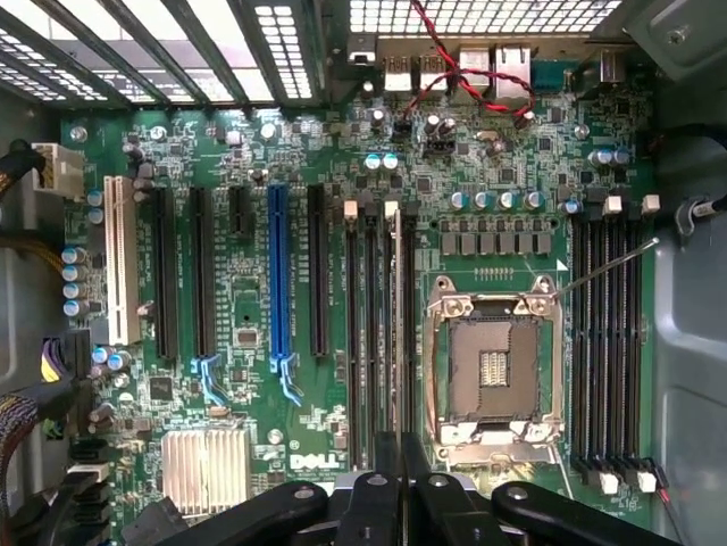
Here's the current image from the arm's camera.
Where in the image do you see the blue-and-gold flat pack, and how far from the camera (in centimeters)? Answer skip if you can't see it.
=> skip
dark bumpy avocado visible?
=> No.
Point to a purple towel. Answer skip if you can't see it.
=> skip
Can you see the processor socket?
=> Yes.
